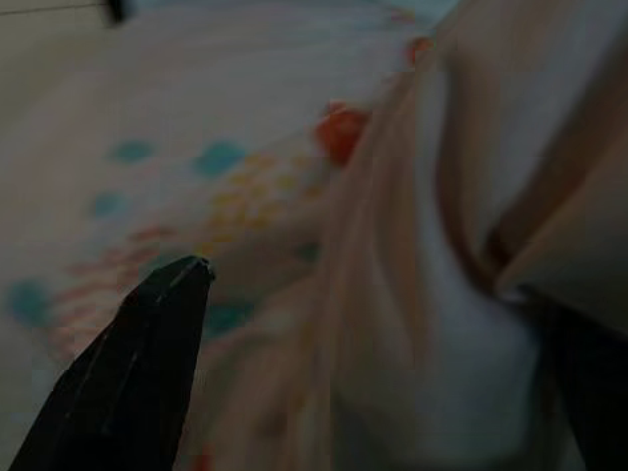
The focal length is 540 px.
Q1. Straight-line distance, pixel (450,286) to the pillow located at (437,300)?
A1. about 0.003 m

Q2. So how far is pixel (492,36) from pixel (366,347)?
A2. about 0.054 m

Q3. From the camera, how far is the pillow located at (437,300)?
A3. about 0.083 m

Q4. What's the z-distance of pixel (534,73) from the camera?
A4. about 0.076 m

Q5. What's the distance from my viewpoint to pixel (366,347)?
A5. about 0.093 m

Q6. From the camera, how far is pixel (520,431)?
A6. about 0.093 m

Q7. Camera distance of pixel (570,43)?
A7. about 0.075 m

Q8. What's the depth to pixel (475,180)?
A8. about 0.080 m

